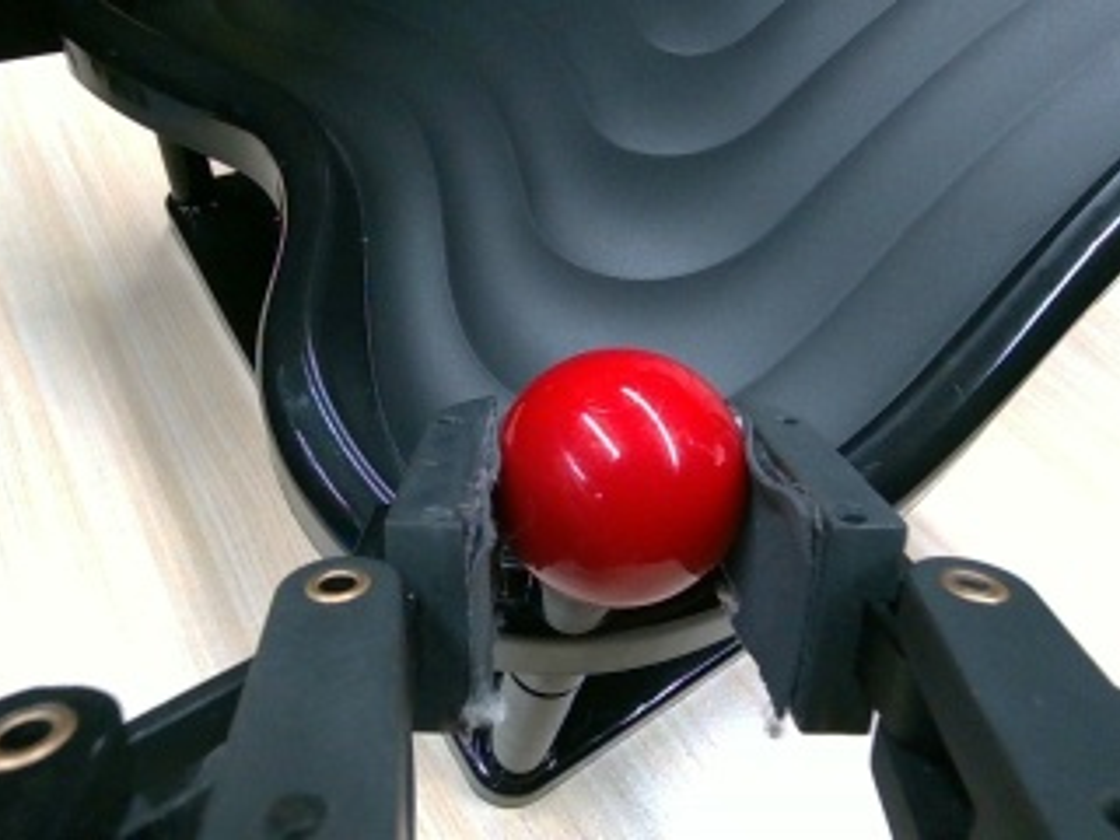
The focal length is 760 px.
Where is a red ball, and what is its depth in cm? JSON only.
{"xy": [621, 435], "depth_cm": 8.7}
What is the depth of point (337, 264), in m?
0.150
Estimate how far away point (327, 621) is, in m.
0.065
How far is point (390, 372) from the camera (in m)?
0.144
